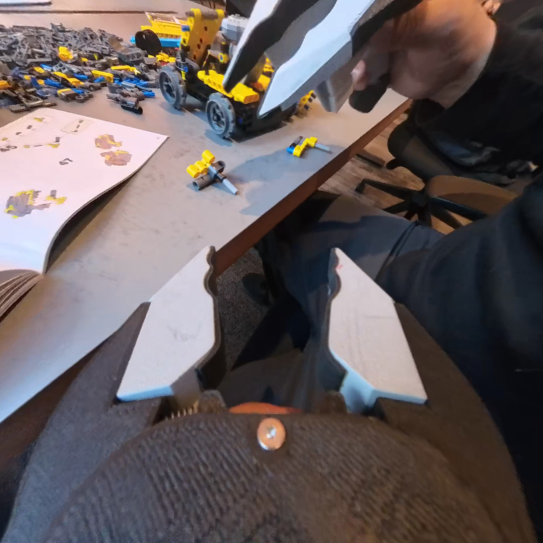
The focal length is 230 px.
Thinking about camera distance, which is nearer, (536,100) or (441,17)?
(441,17)

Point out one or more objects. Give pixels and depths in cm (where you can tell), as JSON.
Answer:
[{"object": "worktop", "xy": [139, 293], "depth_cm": 14.1}, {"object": "partly built yellow-and-black wheeled model", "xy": [221, 93]}]

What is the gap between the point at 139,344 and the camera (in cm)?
7.4

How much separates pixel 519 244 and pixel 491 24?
17.8 centimetres

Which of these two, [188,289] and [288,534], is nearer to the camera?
[288,534]

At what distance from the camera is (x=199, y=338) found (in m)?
0.076

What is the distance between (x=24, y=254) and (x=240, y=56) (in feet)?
0.596

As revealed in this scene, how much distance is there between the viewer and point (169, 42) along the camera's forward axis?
0.404 m

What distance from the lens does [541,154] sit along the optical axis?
24.4 centimetres

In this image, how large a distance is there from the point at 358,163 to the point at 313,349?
1727 millimetres

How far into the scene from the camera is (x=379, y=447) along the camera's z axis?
4.8 centimetres

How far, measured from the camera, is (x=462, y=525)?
3.9 cm

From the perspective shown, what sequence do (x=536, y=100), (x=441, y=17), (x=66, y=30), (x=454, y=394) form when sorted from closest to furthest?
(x=454, y=394)
(x=441, y=17)
(x=536, y=100)
(x=66, y=30)

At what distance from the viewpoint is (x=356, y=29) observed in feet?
0.415

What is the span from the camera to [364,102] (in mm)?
227

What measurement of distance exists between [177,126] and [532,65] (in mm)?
329

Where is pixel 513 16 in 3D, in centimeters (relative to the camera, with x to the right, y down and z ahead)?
(77.7, -81.9, 74.0)

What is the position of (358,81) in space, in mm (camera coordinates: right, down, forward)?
(74, -161, 197)
